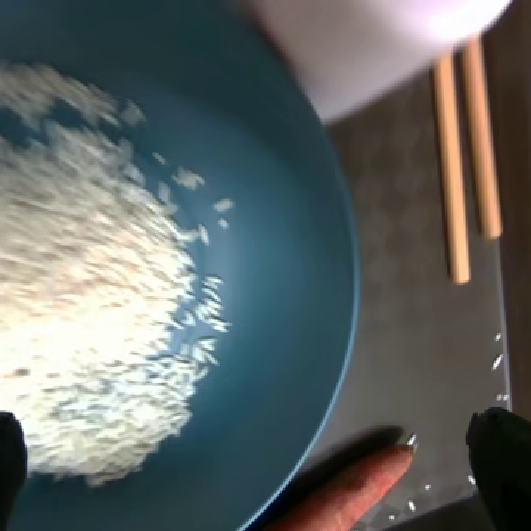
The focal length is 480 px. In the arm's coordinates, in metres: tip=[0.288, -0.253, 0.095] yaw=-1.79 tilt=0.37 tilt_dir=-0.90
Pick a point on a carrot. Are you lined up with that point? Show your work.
Carrot: at (320, 508)
Spot straight below the gripper: (183, 314)
Error right in the image ~ 0.056 m
Error up in the image ~ -0.086 m
Image right, in the arm's axes = (cos(yaw), sin(yaw)) = (cos(-1.79), sin(-1.79)) = (-0.217, -0.976)
Image up, in the arm's axes = (-sin(yaw), cos(yaw)) = (0.976, -0.217)
Move = error right * image right + error up * image up = 0.056 * (-0.217, -0.976) + (-0.086) * (0.976, -0.217) = (-0.096, -0.036) m
Goal = tip + move = (0.288, -0.253) + (-0.096, -0.036) = (0.192, -0.289) m
Distance to move = sqrt((-0.096)**2 + (-0.036)**2) = 0.103 m
Lined up (within 0.02 m)? 0.103 >= 0.02, so no
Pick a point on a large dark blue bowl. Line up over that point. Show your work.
Large dark blue bowl: at (170, 52)
Spot straight below the gripper: (183, 314)
Error right in the image ~ -0.006 m
Error up in the image ~ 0.090 m
Image right, in the arm's axes = (cos(yaw), sin(yaw)) = (cos(-1.79), sin(-1.79)) = (-0.217, -0.976)
Image up, in the arm's axes = (-sin(yaw), cos(yaw)) = (0.976, -0.217)
Move = error right * image right + error up * image up = -0.006 * (-0.217, -0.976) + 0.090 * (0.976, -0.217) = (0.089, -0.014) m
Goal = tip + move = (0.288, -0.253) + (0.089, -0.014) = (0.377, -0.267) m
Distance to move = sqrt(0.089**2 + (-0.014)**2) = 0.090 m
Already lined up (within 0.02 m)? 0.090 >= 0.02, so no
